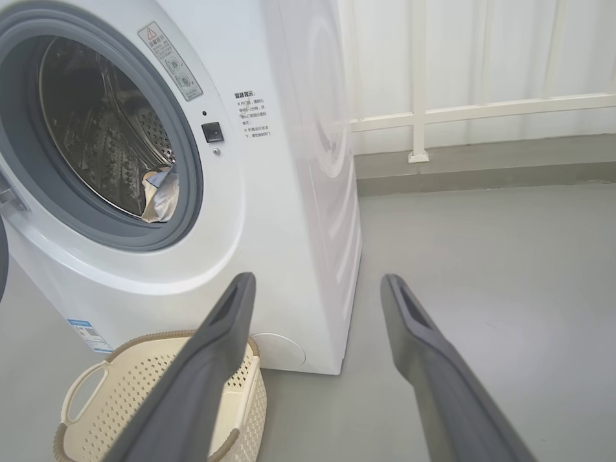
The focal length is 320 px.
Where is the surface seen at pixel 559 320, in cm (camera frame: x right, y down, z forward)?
(51.1, 18.1, 61.7)

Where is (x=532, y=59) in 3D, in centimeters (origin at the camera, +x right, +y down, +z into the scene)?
(75.5, -58.0, 108.5)

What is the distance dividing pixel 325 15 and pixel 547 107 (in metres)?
1.01

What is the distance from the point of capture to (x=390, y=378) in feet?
1.88

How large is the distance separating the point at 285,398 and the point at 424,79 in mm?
1122

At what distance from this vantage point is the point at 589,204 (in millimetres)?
943

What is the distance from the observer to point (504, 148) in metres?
1.22

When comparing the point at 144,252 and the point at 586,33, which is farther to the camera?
the point at 586,33

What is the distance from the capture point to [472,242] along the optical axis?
0.89 m

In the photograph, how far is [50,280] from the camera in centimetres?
60.8

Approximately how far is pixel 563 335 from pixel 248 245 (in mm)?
624

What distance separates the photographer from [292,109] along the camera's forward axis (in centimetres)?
36.6

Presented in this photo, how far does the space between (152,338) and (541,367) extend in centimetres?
71.6

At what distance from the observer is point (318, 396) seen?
1.866 feet

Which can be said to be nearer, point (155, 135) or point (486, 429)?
point (486, 429)

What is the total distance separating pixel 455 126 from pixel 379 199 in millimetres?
440

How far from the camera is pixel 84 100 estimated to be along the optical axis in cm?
68.4

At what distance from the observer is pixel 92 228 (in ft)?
1.75

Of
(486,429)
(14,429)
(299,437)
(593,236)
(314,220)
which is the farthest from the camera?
(593,236)

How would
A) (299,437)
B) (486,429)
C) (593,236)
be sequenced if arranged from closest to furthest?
(486,429) → (299,437) → (593,236)

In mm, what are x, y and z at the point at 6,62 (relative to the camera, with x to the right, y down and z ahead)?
(-396, -222, 413)

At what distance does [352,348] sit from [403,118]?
36.54 inches

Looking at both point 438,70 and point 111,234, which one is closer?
point 111,234
